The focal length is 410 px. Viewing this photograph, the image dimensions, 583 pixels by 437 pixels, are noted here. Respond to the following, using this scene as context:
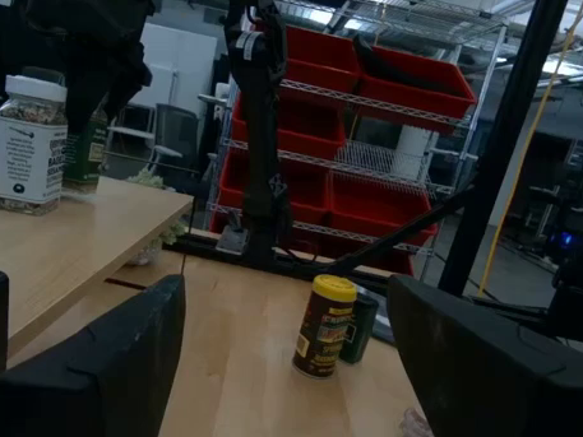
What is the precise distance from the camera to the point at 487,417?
2.85 inches

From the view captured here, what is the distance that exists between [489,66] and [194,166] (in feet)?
10.079

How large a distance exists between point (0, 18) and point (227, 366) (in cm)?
442.9

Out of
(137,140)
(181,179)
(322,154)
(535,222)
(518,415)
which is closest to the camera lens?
(518,415)

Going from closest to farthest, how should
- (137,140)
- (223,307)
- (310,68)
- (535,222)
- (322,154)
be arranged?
(223,307)
(310,68)
(322,154)
(137,140)
(535,222)

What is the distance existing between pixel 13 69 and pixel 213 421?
164.45 inches

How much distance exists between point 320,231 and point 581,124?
14.393 ft

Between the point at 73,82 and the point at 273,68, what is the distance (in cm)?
30.6

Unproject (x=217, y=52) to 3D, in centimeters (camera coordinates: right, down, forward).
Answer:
(-80.4, -178.6, 441.0)

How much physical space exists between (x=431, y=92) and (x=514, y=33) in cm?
337.5

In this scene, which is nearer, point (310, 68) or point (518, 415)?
point (518, 415)

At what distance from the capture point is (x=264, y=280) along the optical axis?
71.3 cm

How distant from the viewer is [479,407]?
74 mm

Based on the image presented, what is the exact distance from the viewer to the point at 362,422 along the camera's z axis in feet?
1.340

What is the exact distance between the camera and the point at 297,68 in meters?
1.894

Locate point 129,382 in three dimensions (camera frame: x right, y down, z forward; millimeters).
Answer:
(-28, 28, 67)

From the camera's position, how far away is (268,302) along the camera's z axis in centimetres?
63.2

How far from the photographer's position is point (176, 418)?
1.124 feet

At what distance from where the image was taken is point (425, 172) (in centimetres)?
234.4

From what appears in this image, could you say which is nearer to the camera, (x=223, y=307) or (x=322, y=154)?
(x=223, y=307)

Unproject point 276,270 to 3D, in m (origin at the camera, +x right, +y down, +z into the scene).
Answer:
(-0.030, 0.097, 0.765)

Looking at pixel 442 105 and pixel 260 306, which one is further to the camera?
pixel 442 105

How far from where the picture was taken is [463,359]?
0.078 meters
